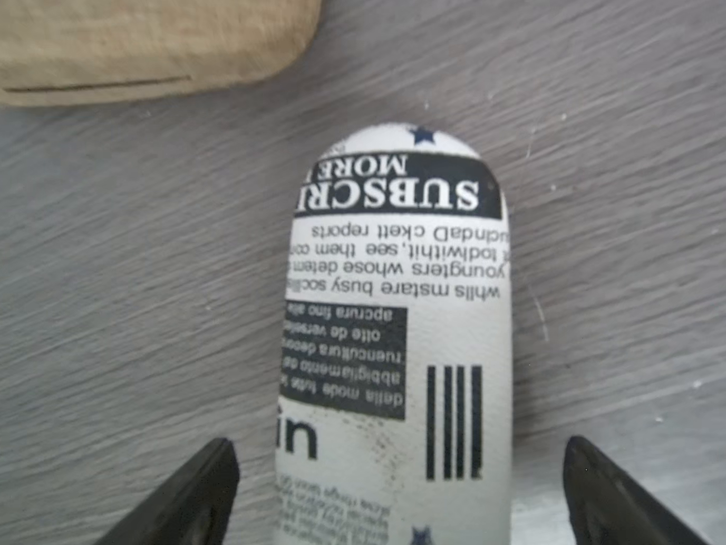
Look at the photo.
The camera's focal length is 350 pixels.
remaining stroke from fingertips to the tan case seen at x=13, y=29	5.6cm
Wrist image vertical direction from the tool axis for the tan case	up
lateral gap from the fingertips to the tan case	left by 10.8cm
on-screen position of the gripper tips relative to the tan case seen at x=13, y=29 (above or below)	below
